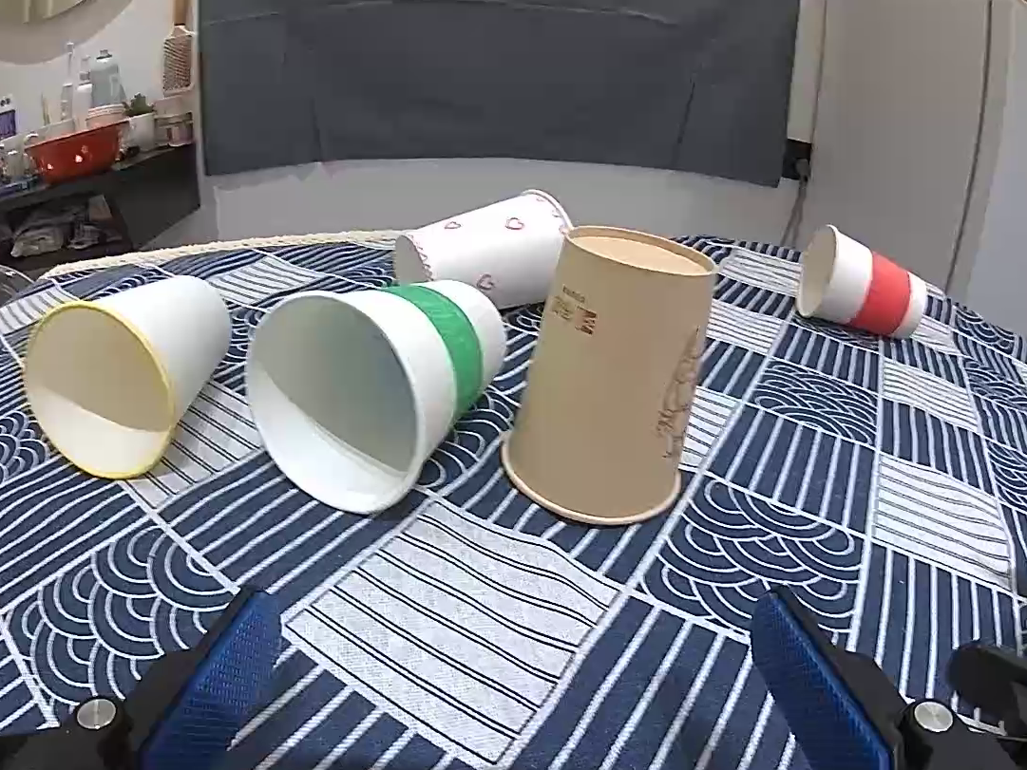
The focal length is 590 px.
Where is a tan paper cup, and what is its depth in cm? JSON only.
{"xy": [615, 380], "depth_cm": 17.3}
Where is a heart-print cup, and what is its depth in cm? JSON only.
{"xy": [486, 252], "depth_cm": 30.6}
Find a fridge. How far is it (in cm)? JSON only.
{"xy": [960, 133], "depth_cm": 61.8}
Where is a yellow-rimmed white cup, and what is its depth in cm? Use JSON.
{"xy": [121, 380], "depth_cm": 19.7}
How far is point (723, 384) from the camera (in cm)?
29.2
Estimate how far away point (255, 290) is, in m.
0.37
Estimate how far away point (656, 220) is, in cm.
108.1
